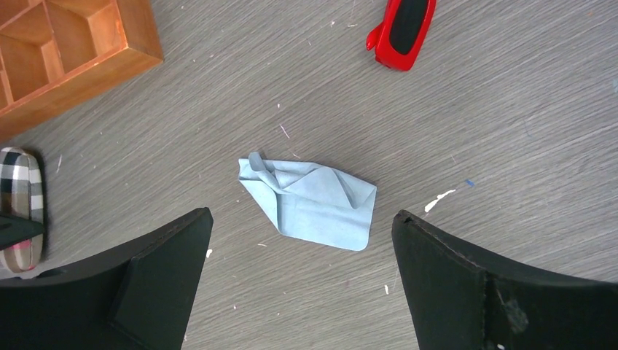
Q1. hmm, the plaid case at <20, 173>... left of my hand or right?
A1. Left, as far as I can tell.

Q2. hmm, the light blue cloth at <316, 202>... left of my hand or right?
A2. Right, as far as I can tell.

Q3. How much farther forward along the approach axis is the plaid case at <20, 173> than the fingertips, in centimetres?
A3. 17.0 cm forward.

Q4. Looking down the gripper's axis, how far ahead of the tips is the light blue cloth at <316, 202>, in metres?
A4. 0.087 m ahead.

